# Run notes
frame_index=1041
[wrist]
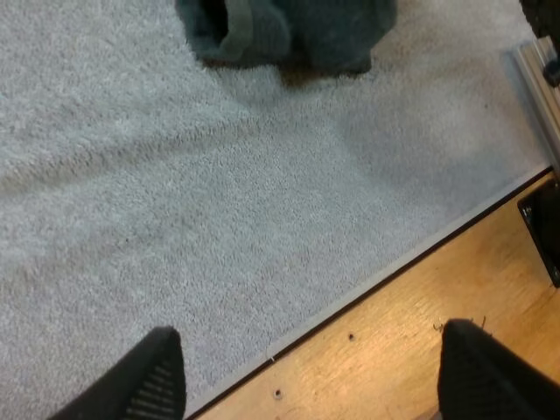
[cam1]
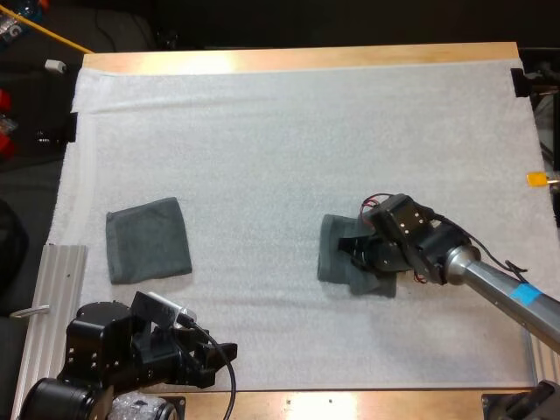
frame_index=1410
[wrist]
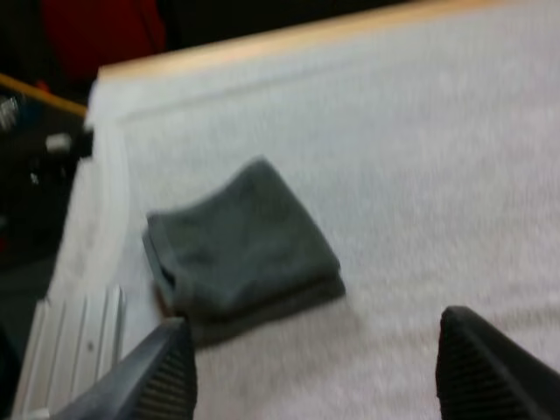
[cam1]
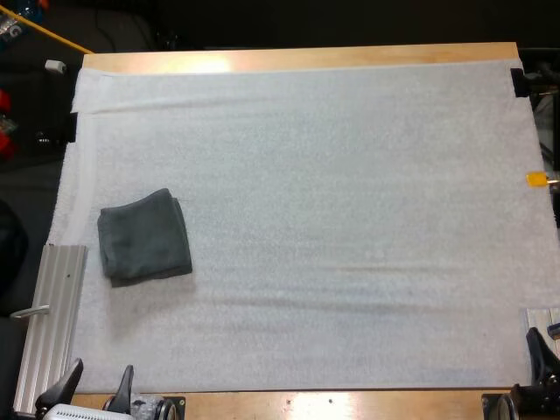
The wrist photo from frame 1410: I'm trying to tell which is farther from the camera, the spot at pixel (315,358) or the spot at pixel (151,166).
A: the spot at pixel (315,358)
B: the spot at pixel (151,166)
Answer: B: the spot at pixel (151,166)
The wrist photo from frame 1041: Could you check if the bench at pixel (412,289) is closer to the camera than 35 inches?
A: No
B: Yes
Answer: B: Yes
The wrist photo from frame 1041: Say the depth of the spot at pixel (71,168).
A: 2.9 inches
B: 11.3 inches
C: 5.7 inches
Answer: B: 11.3 inches
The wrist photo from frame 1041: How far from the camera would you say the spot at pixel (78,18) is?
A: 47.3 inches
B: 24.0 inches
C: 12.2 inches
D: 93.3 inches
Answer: C: 12.2 inches
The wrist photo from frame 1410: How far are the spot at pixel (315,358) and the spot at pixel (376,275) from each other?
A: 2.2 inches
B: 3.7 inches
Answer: B: 3.7 inches
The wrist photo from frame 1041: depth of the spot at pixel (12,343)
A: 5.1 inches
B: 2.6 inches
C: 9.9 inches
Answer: C: 9.9 inches
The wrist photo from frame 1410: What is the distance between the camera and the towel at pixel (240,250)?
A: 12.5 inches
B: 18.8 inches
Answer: B: 18.8 inches
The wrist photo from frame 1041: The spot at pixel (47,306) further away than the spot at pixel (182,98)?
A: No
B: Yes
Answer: A: No
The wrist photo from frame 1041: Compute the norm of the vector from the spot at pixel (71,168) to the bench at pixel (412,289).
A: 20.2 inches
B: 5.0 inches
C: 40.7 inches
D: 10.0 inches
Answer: D: 10.0 inches
